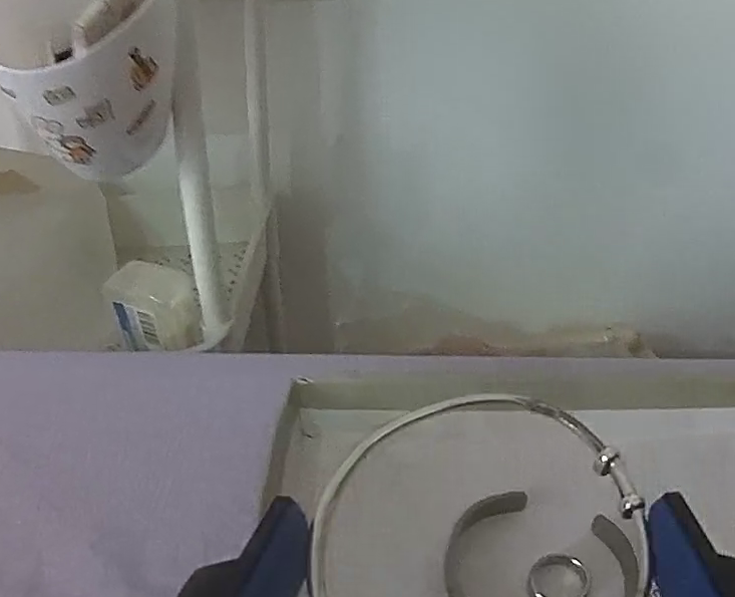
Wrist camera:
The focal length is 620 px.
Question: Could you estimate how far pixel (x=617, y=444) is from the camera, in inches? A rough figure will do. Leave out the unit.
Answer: 9

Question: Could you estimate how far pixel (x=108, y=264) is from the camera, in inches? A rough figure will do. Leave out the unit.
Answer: 21

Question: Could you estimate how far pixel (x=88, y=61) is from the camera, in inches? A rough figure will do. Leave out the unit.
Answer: 9

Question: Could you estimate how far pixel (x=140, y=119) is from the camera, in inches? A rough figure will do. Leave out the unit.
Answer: 11

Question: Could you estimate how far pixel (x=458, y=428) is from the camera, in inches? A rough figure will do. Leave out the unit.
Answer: 10

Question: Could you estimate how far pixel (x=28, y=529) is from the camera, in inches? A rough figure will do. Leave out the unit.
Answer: 8

